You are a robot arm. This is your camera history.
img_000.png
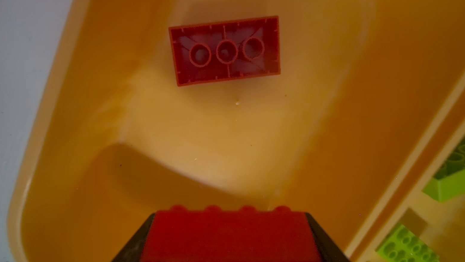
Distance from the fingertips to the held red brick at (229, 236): 2.9 cm.
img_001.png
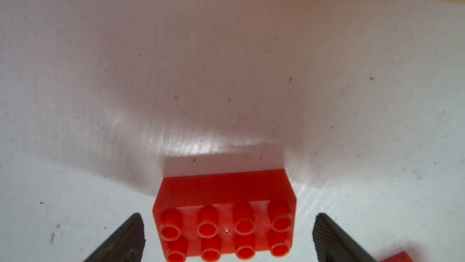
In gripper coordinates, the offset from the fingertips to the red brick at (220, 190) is 0.3 cm left, 1.3 cm up and 0.9 cm forward.
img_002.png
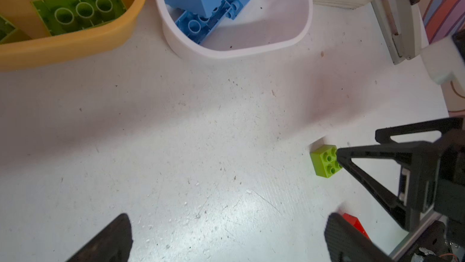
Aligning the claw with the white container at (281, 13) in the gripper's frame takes 6.8 cm right and 7.8 cm up.
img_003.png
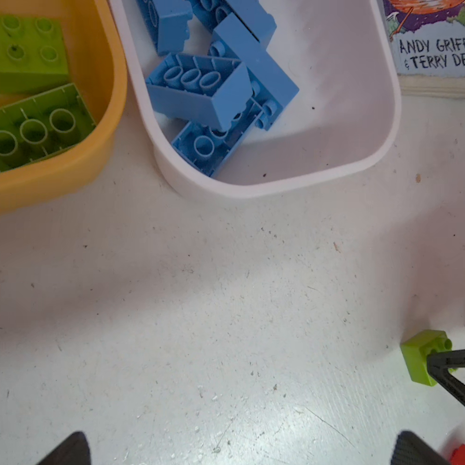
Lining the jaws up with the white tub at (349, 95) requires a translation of 8.0 cm right and 9.4 cm up.
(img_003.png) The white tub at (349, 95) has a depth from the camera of 22.5 cm.
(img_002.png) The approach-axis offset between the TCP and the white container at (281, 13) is 20.7 cm.
